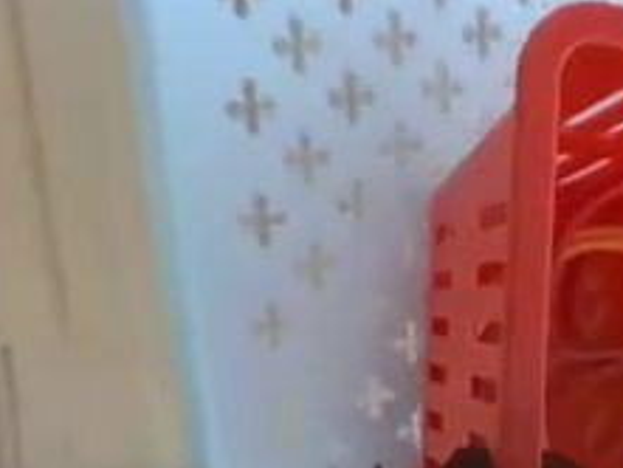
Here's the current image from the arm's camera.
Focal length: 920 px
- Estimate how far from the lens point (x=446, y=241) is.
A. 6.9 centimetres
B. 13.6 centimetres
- B. 13.6 centimetres
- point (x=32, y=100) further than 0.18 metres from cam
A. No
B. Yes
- B. Yes
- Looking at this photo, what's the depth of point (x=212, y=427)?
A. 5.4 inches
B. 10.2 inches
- A. 5.4 inches
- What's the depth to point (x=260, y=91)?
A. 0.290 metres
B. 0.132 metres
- B. 0.132 metres
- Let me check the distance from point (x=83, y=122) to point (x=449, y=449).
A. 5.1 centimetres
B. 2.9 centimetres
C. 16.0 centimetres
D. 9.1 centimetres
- C. 16.0 centimetres
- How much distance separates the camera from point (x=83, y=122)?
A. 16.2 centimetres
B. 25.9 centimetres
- B. 25.9 centimetres
